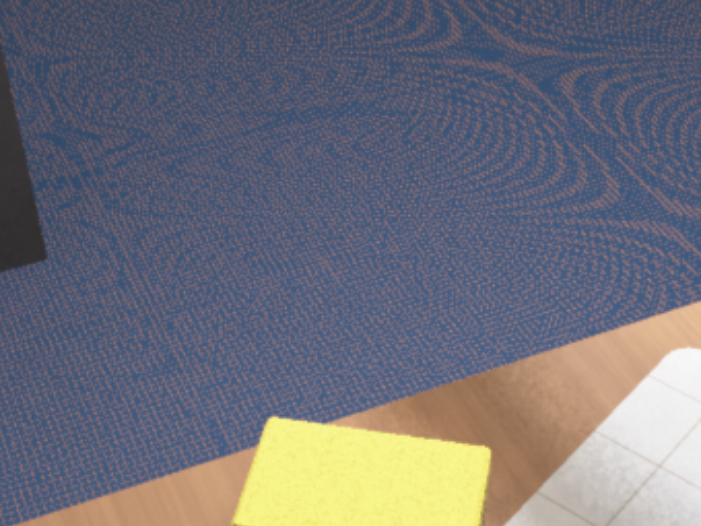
How much extra depth does the point at x=582, y=147 have over the point at x=157, y=506, in centimetres?
Answer:
The front-to-back separation from the point at x=157, y=506 back to the point at x=582, y=147 is 164.9 centimetres.
So how far away from us is the point at x=693, y=380 in this picture, in centimetres?
Answer:
The point at x=693, y=380 lies at roughly 74.6 centimetres from the camera.
From the camera's viewpoint, is the sponge @ x=363, y=514 closer in than the point at x=646, y=5? (yes/no)
Answer:
Yes
Checking: how far is the sponge @ x=363, y=514 from the point at x=646, y=5, in centimetres?
Answer:
From the sponge @ x=363, y=514 to the point at x=646, y=5 it is 225.7 centimetres.
how far is the point at x=34, y=219 from the point at x=582, y=147 in real life
Use centimetres.
Answer:
Between the point at x=582, y=147 and the point at x=34, y=219, the distance is 93.7 centimetres.
In this picture, how far from the camera is the point at x=34, y=219, in centimetres?
Answer:
In camera coordinates, the point at x=34, y=219 has a depth of 205.4 centimetres.
ok so the point at x=382, y=477 and the point at x=436, y=397, which one is further away from the camera in this shot
Answer:
Of the point at x=382, y=477 and the point at x=436, y=397, the one with the larger depth is the point at x=436, y=397.
